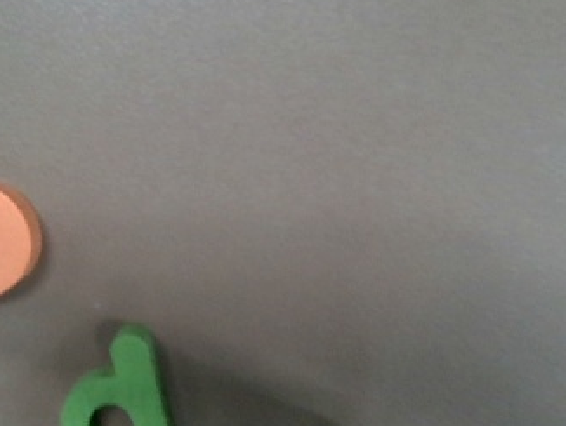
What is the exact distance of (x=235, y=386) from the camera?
0.504 feet

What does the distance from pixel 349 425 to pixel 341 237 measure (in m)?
0.044

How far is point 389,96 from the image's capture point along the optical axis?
14.7cm

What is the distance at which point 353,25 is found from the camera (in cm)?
14.4

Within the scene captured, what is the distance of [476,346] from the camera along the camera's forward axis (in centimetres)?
15.6

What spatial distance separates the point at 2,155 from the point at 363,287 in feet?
0.280

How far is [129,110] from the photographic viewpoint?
14.3 cm

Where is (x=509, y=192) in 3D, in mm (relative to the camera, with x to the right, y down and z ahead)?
(48, -4, 151)

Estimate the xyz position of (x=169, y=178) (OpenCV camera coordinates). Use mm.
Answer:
(-25, -8, 146)

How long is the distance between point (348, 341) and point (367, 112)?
2.01 inches

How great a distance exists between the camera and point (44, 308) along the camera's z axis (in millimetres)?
148

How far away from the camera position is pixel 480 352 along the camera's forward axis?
15.6cm

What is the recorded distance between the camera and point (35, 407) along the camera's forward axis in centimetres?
15.1

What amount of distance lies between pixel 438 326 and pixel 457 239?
0.066 ft

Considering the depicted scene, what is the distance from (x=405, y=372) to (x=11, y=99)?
0.107 m

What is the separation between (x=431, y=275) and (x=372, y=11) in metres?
0.058

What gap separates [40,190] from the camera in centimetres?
14.4

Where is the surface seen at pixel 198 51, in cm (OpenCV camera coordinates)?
(-1.8, -3.4, 14.3)
